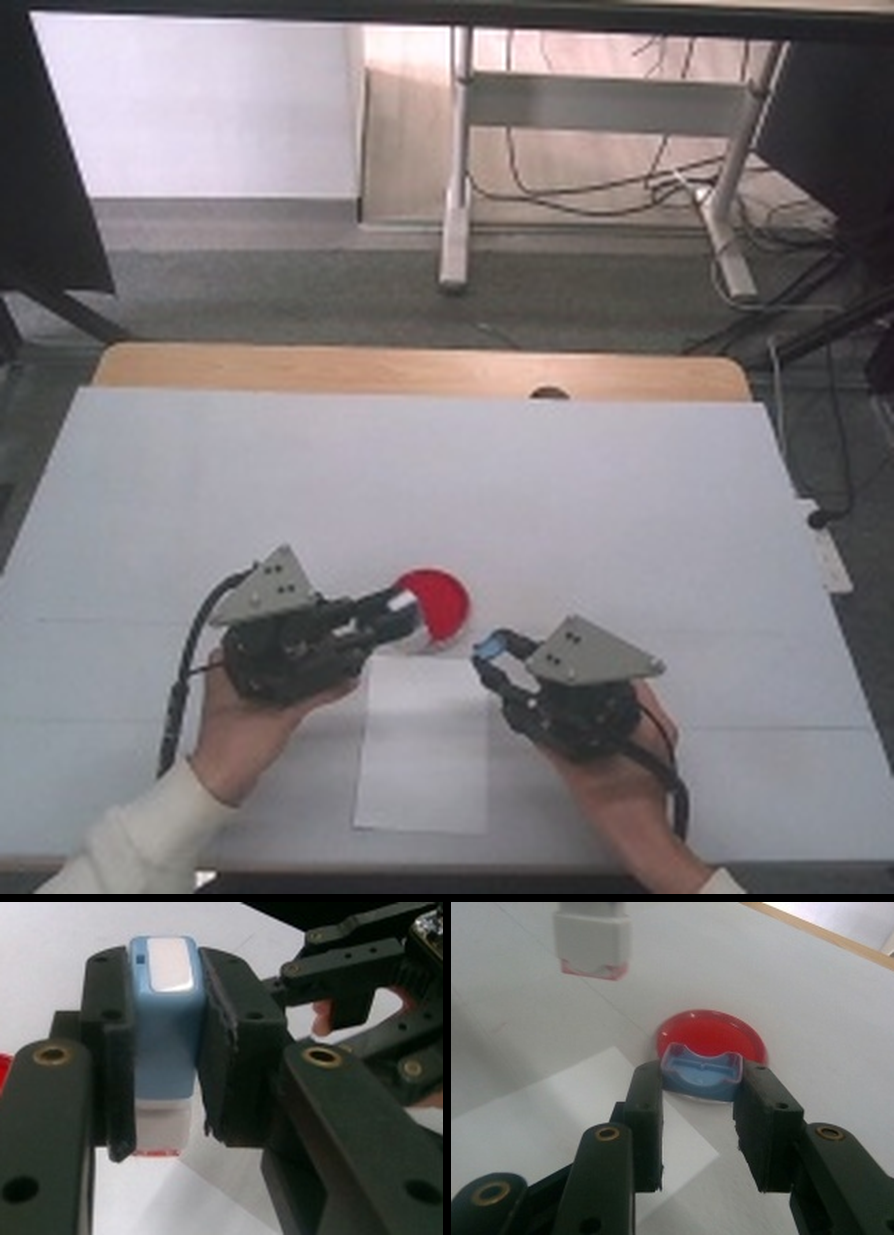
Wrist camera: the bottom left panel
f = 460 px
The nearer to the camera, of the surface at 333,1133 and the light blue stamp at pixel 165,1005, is the surface at 333,1133.
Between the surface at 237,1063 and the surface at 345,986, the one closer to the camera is the surface at 237,1063.
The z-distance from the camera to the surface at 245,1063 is nine centimetres.
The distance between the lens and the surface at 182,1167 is twenty-four centimetres.
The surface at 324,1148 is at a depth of seven centimetres.
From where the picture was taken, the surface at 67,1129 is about six centimetres away.
